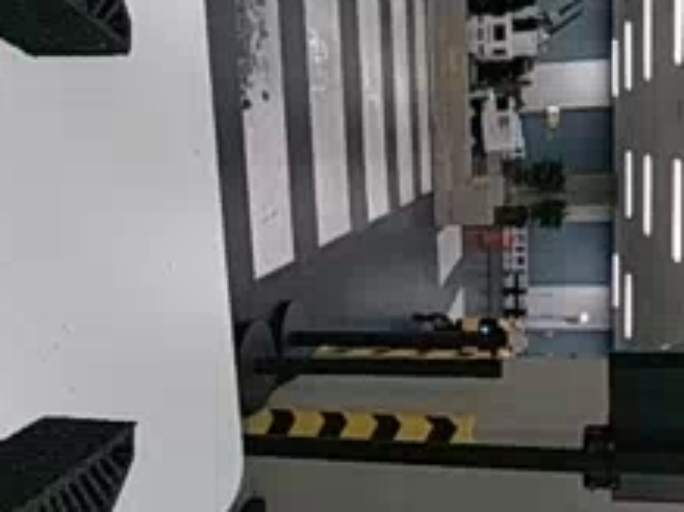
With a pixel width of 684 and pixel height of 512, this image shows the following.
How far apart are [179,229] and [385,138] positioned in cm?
409.6

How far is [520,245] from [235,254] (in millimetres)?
12306

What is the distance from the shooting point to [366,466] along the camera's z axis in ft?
7.796

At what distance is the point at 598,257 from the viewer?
13.589 meters

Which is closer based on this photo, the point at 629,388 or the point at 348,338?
the point at 629,388

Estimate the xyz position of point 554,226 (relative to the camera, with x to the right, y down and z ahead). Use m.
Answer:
(4.391, -0.616, 13.750)

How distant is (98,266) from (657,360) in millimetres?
1312

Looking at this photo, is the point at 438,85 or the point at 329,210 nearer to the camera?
the point at 329,210

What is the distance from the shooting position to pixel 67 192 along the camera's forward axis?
0.420 metres

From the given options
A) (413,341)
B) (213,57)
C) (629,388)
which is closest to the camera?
(629,388)

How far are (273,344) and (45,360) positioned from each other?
2176 millimetres

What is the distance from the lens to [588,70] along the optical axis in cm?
1267.9

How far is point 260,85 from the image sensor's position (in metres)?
2.566

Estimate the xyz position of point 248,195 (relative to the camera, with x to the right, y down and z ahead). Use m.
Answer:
(-0.333, -0.221, 2.465)

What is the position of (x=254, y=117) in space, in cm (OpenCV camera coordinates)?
(-31.7, -51.2, 250.4)

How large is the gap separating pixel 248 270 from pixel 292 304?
0.424 m

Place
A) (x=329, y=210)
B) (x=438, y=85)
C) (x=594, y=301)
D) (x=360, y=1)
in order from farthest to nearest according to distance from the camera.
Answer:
(x=594, y=301) → (x=438, y=85) → (x=360, y=1) → (x=329, y=210)

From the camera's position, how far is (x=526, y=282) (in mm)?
14012

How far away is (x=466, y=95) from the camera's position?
729.1 centimetres

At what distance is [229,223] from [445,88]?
4.960m

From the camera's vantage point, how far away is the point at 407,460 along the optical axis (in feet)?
4.831

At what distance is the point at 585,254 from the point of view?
1367.1 centimetres

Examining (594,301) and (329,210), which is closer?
(329,210)
